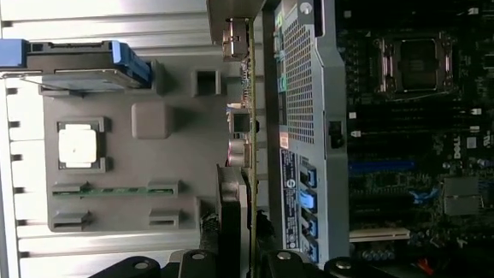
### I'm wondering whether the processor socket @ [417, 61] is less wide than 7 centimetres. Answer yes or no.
No.

